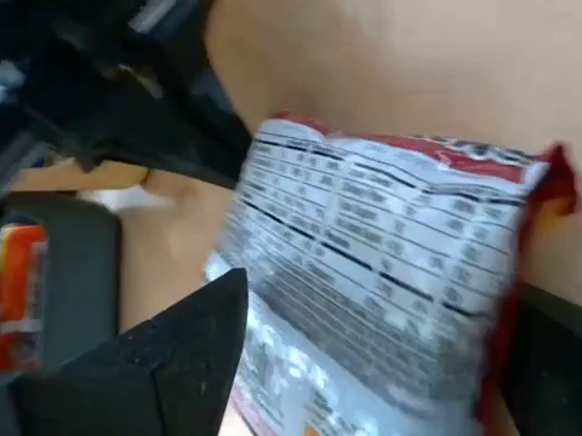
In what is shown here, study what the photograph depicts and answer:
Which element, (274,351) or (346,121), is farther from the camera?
(346,121)

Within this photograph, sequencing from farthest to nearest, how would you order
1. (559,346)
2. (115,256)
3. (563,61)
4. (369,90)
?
(115,256) > (369,90) > (563,61) > (559,346)

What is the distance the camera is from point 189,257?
0.23 meters

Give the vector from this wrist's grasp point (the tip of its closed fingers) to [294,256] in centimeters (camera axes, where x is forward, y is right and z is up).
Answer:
(0.4, -1.8, 0.8)

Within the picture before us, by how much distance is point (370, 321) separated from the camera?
91mm

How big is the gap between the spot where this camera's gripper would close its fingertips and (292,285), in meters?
0.02

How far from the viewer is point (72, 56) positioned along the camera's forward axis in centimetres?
12.5

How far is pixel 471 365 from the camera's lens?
76 millimetres

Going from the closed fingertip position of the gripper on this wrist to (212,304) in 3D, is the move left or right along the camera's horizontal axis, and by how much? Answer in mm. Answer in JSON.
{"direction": "left", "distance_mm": 34}

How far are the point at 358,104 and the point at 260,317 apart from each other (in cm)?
8.5

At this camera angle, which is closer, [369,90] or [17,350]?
[369,90]

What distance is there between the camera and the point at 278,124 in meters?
0.13

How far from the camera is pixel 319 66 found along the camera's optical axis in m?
0.17

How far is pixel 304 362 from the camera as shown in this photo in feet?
0.34

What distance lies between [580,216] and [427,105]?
0.184ft

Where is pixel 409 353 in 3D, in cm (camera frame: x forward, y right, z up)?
(8.2, 2.5, -2.9)

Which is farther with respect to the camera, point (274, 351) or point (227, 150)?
point (227, 150)

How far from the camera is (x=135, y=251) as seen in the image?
0.967 ft

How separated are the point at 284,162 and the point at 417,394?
0.07 m

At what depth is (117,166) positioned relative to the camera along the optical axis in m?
0.27

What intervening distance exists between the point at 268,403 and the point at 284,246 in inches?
1.78

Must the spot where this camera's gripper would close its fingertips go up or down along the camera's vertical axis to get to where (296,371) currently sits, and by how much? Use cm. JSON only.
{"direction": "down", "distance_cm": 2.2}

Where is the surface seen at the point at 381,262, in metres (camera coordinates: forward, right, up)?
(0.090, 0.021, -0.010)

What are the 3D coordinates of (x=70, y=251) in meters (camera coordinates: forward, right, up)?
(0.271, -0.145, -0.022)

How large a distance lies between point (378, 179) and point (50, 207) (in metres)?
0.25

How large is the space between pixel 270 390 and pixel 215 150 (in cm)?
9.2

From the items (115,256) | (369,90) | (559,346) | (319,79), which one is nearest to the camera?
(559,346)
